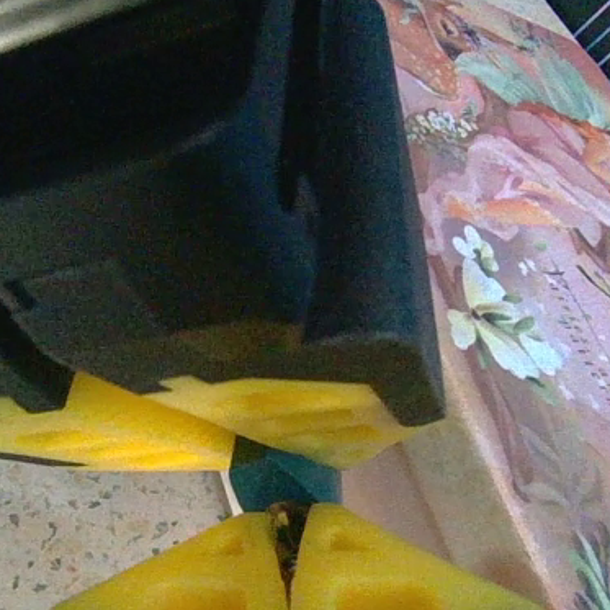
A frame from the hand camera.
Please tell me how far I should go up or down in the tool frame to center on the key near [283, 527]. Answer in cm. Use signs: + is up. +0.9
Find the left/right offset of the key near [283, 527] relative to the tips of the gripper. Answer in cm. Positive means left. +0.1
